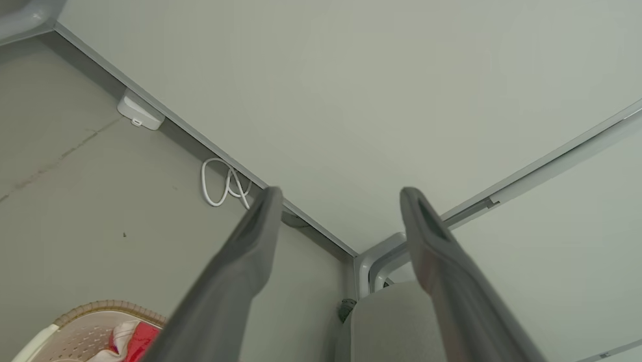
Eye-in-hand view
Find which of the point at [133, 159] and the seat at [392, 352] lies farther from the camera. Reply in plain English.
Farther: the point at [133, 159]
Which is closer to the camera if you compare the point at [20, 264] and the point at [542, 179]? Reply in plain English.
The closer one is the point at [20, 264].
Estimate the distance from the camera to the point at [61, 150]. A rough figure will do. Reply in plain English.
That's 59 centimeters.
Need depth of the point at [580, 327] from the camera. A rough figure will do. Reply in plain English.
The point at [580, 327] sits about 112 centimeters away.
How much distance separates the camera from the point at [349, 210]? A rough figure will do. Reply in plain English.
It's 87 centimeters away.
Work out how far the point at [77, 322] is from the camera's viewpoint. A rough figure will do. Reply in plain English.
Approximately 36 centimeters.
